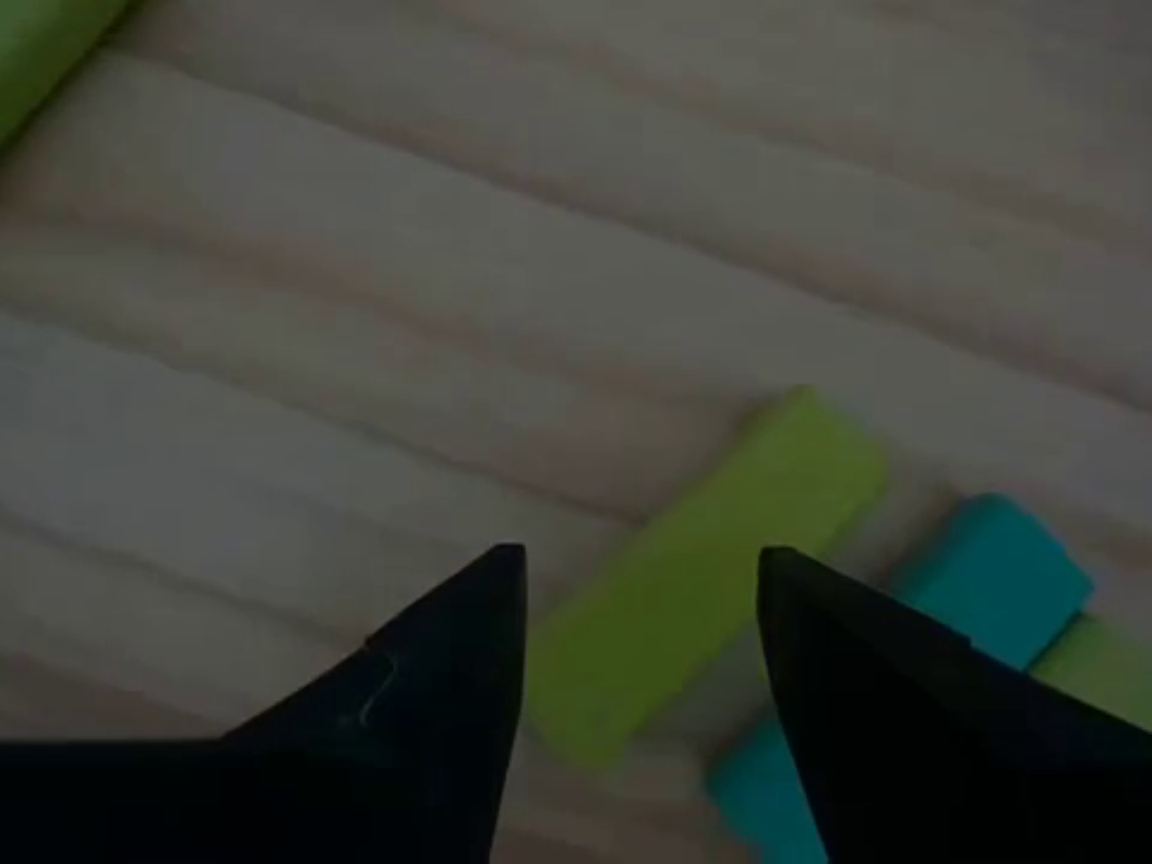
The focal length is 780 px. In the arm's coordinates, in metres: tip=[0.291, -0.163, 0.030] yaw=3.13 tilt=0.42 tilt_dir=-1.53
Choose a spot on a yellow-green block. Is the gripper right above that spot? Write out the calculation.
Yellow-green block: pixel (704, 577)
Going straight down, the gripper lands at: (636, 551)
Gap right in the image ≈ 0.012 m
Gap up in the image ≈ -0.005 m
Image right, in the arm's axes = (cos(yaw), sin(yaw)) = (cos(3.13), sin(3.13)) = (-1.000, 0.012)
Image up, in the arm's axes = (-sin(yaw), cos(yaw)) = (-0.012, -1.000)
Move = gap right × image right + gap up × image up = 0.012 × (-1.000, 0.012) + (-0.005) × (-0.012, -1.000) = (-0.012, 0.005) m
Target = tip + move = (0.291, -0.163) + (-0.012, 0.005) = (0.279, -0.158) m
Length of the move = √((-0.012)² + 0.005²) = 0.013 m
Lined up (within 0.02 m)? 0.013 < 0.02, so yes
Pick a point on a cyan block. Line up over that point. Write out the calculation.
Cyan block: pixel (994, 577)
Going straight down, the gripper lands at: (636, 551)
Gap right in the image ≈ 0.061 m
Gap up in the image ≈ -0.004 m
Image right, in the arm's axes = (cos(yaw), sin(yaw)) = (cos(3.13), sin(3.13)) = (-1.000, 0.012)
Image up, in the arm's axes = (-sin(yaw), cos(yaw)) = (-0.012, -1.000)
Move = gap right × image right + gap up × image up = 0.061 × (-1.000, 0.012) + (-0.004) × (-0.012, -1.000) = (-0.061, 0.005) m
Target = tip + move = (0.291, -0.163) + (-0.061, 0.005) = (0.230, -0.158) m
Length of the move = √((-0.061)² + 0.005²) = 0.061 m
Lined up already (within 0.02 m)? 0.061 ≥ 0.02, so no
